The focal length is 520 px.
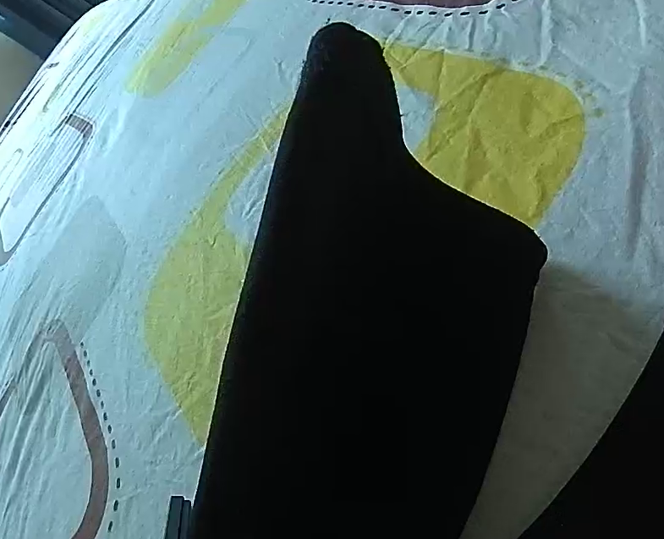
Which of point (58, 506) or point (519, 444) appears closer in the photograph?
point (519, 444)

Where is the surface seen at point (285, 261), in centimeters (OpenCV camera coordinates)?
(-1.0, -0.2, 11.0)

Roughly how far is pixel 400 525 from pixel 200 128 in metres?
0.356

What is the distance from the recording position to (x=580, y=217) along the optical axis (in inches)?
7.54

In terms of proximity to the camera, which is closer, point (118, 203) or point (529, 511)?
point (529, 511)

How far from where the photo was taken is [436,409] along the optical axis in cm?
14.9

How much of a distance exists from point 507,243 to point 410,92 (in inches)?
5.79

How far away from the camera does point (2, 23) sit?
215.9 cm

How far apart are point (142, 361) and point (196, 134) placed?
200mm

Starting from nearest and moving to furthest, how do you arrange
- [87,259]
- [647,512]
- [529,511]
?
[647,512]
[529,511]
[87,259]

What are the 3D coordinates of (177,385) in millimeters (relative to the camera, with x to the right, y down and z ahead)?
(-86, 64, 275)

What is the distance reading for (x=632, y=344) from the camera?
0.155 metres

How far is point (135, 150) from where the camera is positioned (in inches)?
18.66

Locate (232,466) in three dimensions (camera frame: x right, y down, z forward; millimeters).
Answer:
(-20, 40, 100)

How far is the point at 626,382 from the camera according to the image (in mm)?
150

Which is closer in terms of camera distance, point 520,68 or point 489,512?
point 489,512

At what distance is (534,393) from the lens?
166 mm

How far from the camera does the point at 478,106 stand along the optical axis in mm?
251

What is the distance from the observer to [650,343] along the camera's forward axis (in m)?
0.152

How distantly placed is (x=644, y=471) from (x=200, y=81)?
46.2cm

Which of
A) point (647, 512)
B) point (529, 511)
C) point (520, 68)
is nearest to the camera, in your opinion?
point (647, 512)

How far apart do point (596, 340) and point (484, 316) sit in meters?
0.044

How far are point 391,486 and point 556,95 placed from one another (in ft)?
0.644
